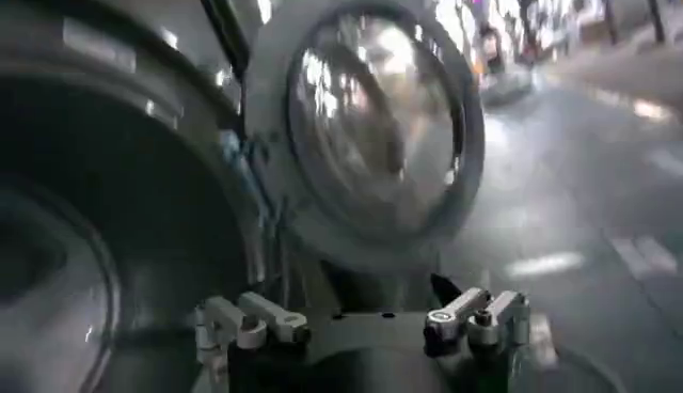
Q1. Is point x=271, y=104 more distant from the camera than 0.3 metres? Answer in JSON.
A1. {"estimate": true}

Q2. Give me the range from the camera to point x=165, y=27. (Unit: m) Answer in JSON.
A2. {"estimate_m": 0.478}

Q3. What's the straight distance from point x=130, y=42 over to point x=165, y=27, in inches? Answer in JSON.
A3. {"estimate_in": 2.3}

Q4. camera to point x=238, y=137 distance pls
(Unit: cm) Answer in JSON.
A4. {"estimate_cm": 52.0}

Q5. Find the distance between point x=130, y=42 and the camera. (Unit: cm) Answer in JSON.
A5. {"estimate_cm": 44.0}

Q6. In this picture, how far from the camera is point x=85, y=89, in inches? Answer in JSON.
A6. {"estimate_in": 16.5}

